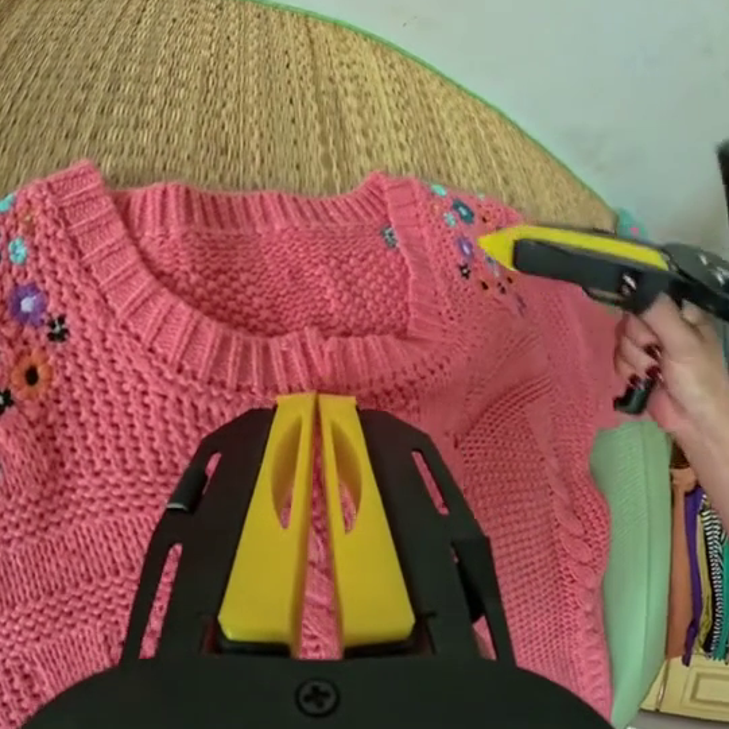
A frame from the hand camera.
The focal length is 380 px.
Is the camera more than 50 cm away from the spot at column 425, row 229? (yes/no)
No.
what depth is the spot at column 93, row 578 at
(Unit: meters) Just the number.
0.113
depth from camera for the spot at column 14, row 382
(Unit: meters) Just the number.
0.112
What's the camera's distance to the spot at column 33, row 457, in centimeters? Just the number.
11.0
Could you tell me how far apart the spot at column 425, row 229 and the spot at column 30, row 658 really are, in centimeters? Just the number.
33.0
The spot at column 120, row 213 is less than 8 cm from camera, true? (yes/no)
No.
